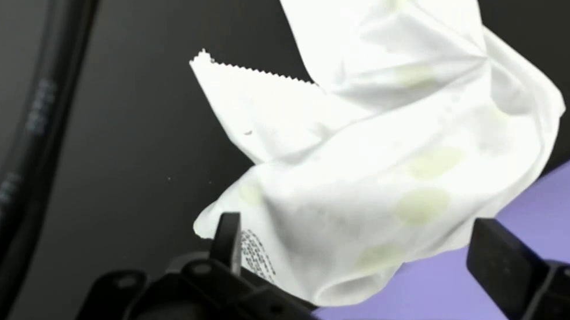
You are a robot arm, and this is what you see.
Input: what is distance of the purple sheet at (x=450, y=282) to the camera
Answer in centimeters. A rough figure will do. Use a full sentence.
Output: The camera sees the purple sheet at (x=450, y=282) at a depth of 24 cm.
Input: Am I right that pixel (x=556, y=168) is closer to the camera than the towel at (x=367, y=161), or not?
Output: No
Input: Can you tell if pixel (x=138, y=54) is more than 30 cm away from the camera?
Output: No
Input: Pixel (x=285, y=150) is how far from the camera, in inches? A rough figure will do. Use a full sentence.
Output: Pixel (x=285, y=150) lies at roughly 8 in from the camera.
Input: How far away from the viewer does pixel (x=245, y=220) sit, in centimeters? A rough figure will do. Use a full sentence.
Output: The camera sees pixel (x=245, y=220) at a depth of 20 cm.
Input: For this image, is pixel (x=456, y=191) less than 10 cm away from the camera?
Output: No
